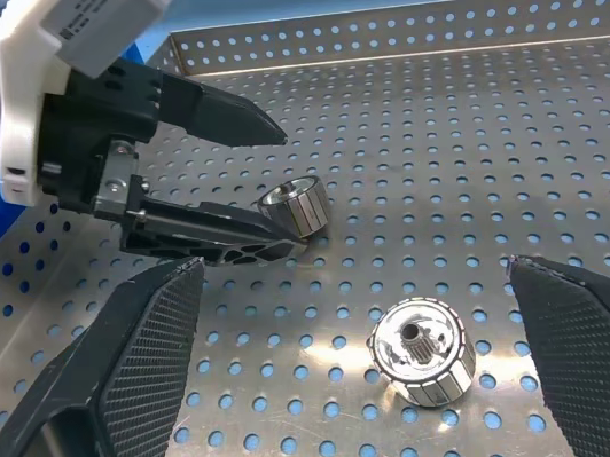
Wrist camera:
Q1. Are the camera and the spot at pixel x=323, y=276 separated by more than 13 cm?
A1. Yes

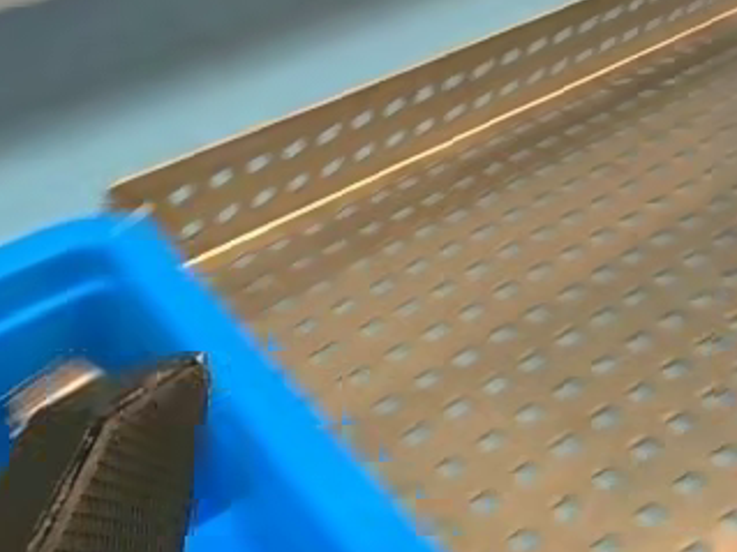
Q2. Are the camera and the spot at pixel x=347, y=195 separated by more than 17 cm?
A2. Yes

